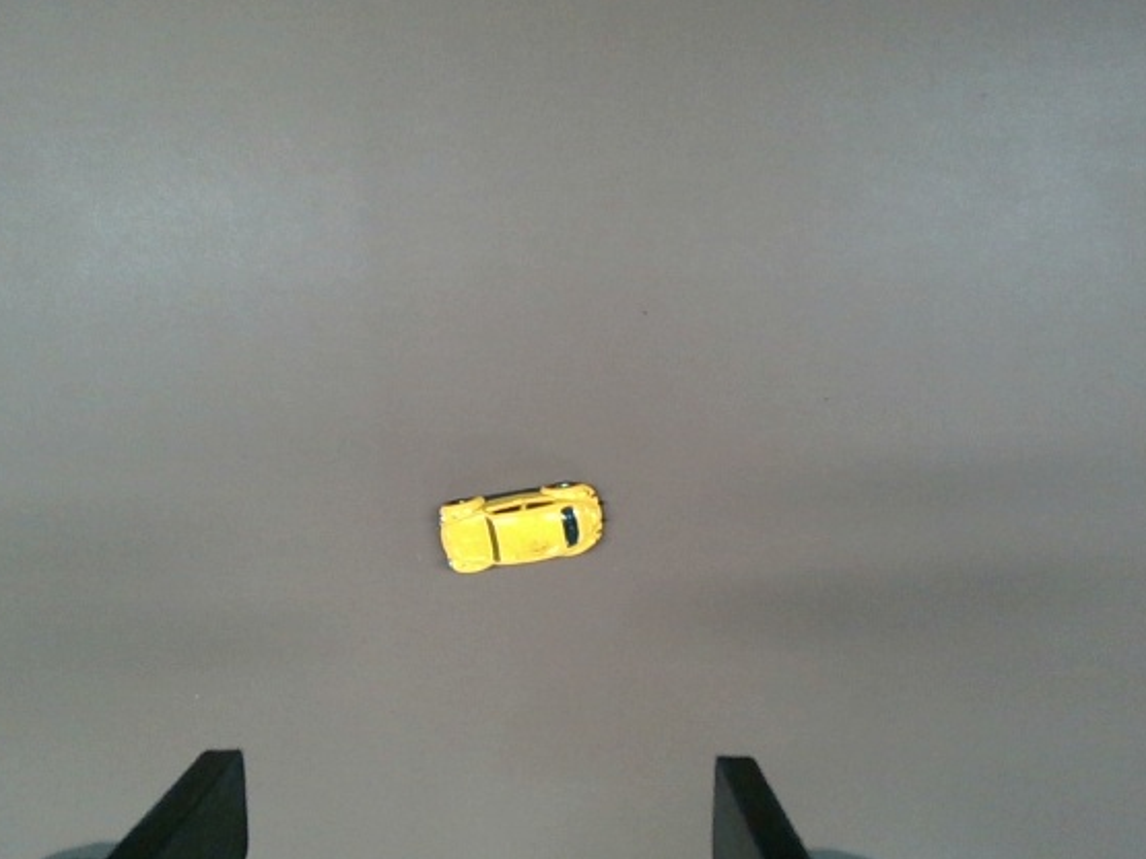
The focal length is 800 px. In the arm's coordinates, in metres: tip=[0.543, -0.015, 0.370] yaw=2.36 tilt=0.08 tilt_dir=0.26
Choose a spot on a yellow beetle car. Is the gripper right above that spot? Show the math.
Yellow beetle car: pixel (545, 522)
Spot straight below the gripper: (540, 470)
Gap right in the picture ≈ 0.003 m
Gap up in the picture ≈ -0.026 m
Picture right, in the arm's axes = (cos(yaw), sin(yaw)) = (cos(2.36), sin(2.36)) = (-0.710, 0.704)
Picture up, in the arm's axes = (-sin(yaw), cos(yaw)) = (-0.704, -0.710)
Move = gap right * picture right + gap up * picture up = 0.003 * (-0.710, 0.704) + (-0.026) * (-0.704, -0.710) = (0.016, 0.021) m
Goal = tip + move = (0.543, -0.015) + (0.016, 0.021) = (0.559, 0.006) m
Length of the move = sqrt(0.016^2 + 0.021^2) = 0.026 m
Lined up (within 0.02 m)? 0.026 >= 0.02, so no
